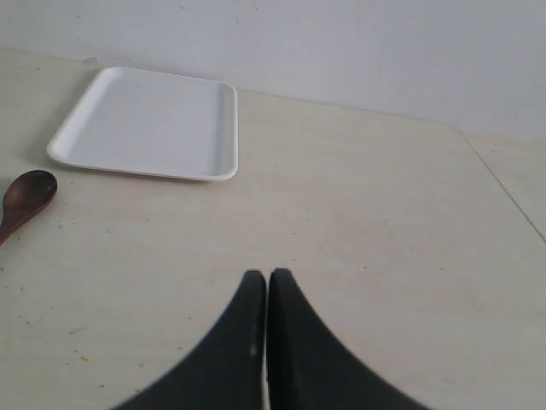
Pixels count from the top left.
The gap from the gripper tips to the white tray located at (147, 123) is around 449 mm.
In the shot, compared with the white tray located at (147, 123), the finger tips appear lower.
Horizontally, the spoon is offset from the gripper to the left.
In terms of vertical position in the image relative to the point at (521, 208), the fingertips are further down.
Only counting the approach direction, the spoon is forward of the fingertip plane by 250 mm.
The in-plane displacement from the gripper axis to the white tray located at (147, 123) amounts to 150 mm left and 37 mm down.
